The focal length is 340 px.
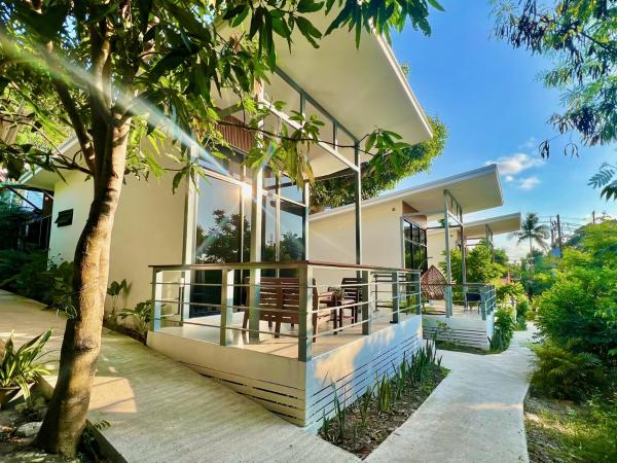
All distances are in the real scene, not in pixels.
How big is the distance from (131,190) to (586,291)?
8.38 meters

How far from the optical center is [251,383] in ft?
11.2

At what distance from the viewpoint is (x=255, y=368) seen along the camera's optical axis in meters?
3.39

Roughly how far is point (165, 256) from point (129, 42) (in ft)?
11.5

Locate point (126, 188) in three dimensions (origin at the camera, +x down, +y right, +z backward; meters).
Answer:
(-0.78, -3.34, -6.23)

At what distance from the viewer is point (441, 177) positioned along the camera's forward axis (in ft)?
32.7

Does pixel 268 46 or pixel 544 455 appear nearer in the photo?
pixel 268 46

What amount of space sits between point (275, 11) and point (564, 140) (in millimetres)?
4972

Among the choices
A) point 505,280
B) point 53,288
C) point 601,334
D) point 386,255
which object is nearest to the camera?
point 53,288

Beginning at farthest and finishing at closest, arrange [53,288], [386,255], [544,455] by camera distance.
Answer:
[386,255], [544,455], [53,288]

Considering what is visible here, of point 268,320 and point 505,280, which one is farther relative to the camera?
point 505,280

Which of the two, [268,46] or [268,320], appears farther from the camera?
[268,320]

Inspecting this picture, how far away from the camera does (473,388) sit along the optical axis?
4953 mm

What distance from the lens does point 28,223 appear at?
12.9 metres

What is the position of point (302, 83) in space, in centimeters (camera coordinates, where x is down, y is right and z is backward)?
(-238, -9, -546)

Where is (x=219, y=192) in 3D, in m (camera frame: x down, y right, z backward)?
(-0.64, -1.47, -5.60)

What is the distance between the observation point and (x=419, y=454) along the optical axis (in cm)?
301

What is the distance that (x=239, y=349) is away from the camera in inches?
140

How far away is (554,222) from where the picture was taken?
35844mm

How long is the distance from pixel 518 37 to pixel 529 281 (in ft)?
61.3

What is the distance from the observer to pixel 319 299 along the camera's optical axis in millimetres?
4453

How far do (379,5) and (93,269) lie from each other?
7.67 ft

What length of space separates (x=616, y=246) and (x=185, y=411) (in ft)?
14.9
